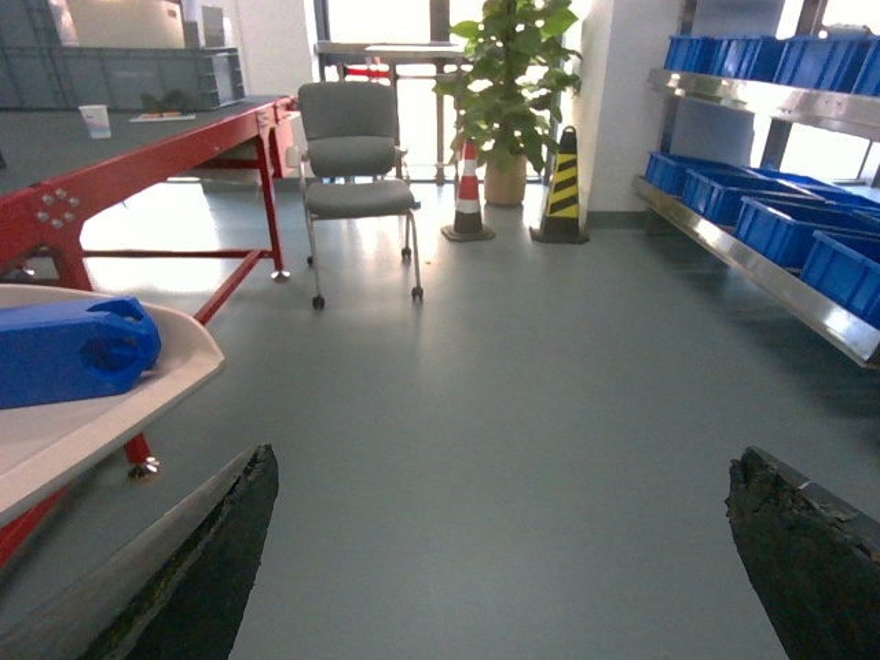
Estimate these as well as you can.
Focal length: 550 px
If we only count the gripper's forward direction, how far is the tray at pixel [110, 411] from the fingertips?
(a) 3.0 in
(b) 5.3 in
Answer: b
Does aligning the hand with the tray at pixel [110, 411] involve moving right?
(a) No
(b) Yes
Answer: a
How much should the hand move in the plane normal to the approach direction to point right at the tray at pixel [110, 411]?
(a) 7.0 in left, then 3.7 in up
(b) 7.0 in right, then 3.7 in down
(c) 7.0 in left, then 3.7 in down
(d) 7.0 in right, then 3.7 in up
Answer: c
